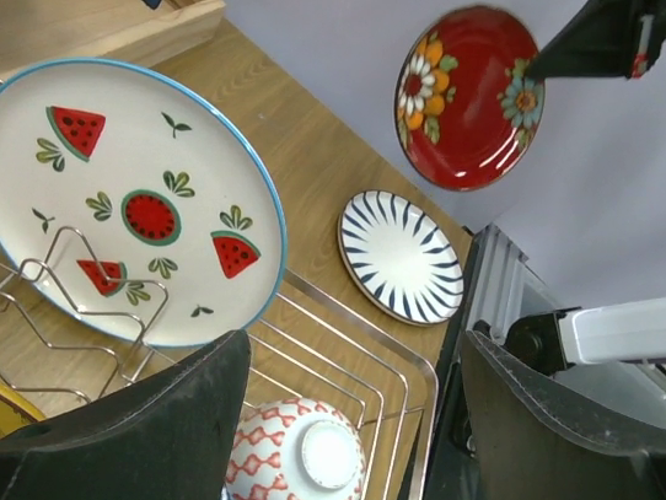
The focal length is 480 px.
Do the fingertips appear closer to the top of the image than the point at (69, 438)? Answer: Yes.
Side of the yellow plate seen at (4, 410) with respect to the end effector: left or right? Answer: Left.
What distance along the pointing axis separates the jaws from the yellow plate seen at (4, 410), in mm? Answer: Approximately 16 millimeters.
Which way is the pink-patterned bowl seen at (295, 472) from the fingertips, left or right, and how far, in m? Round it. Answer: Left: 0.05 meters.
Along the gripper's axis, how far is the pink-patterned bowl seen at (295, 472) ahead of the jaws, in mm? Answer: Approximately 32 millimeters.
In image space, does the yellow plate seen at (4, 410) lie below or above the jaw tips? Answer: Below.
